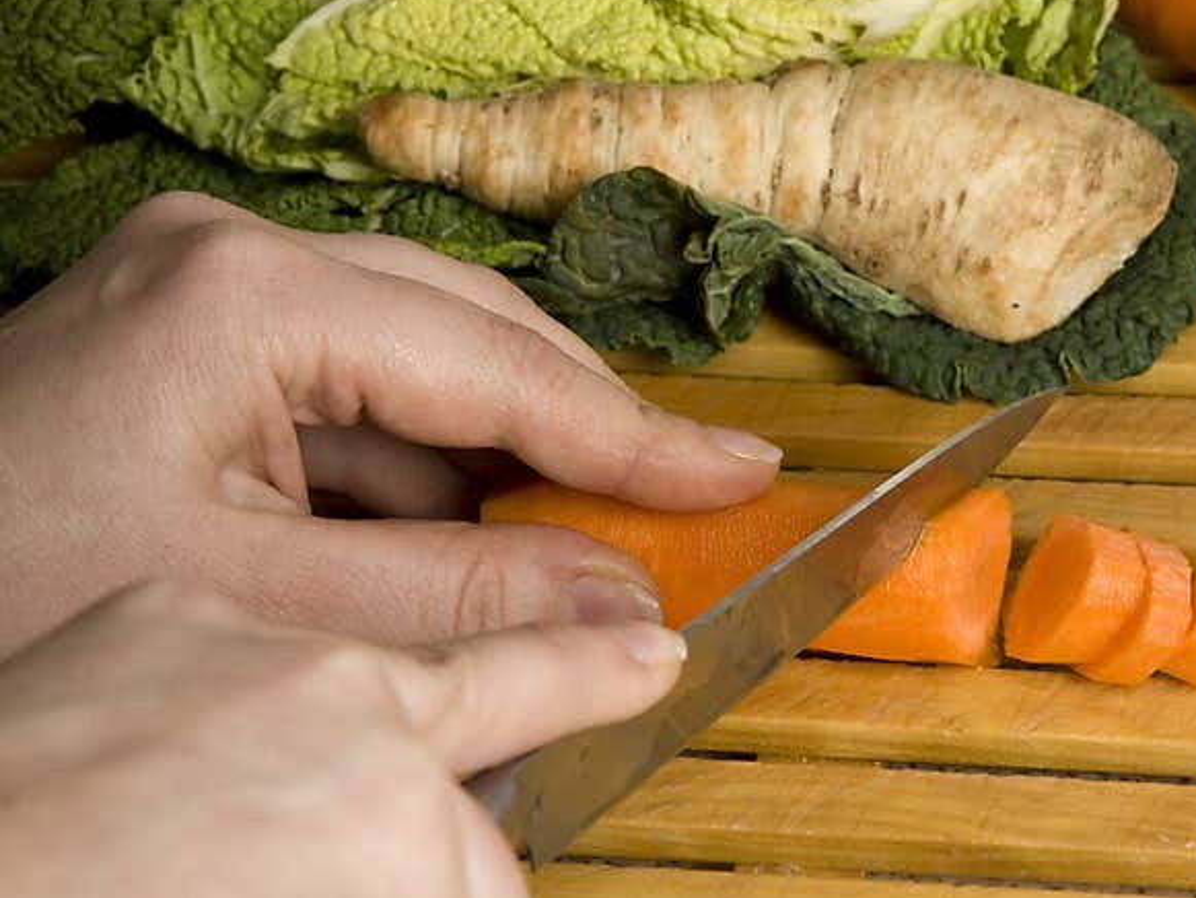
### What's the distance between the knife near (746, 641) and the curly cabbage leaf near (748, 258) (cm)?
13.1 centimetres

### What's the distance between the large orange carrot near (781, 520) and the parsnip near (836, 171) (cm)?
10.3 centimetres

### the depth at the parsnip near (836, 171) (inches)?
23.2 inches

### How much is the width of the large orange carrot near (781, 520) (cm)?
2.9 centimetres

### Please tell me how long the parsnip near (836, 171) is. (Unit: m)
0.159 metres

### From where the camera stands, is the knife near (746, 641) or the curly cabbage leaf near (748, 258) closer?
the knife

